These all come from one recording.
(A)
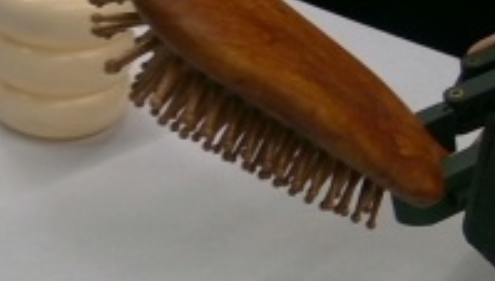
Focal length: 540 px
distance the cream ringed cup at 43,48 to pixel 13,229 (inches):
4.2
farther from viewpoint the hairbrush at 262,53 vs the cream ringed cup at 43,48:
cream ringed cup
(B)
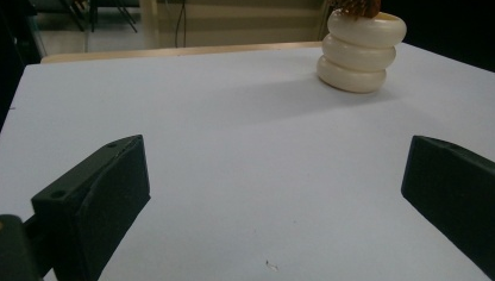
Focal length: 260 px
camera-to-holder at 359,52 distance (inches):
13.4
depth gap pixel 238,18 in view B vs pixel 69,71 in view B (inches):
49.5
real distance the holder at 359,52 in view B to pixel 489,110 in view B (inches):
8.7
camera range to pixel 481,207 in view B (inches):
2.7
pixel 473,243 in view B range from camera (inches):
2.8
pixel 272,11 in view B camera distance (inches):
65.5
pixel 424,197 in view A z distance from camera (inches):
7.0
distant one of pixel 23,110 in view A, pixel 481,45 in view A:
pixel 23,110 in view A
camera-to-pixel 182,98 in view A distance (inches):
5.8
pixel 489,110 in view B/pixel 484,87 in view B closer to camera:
pixel 489,110 in view B
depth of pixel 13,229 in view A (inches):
10.5
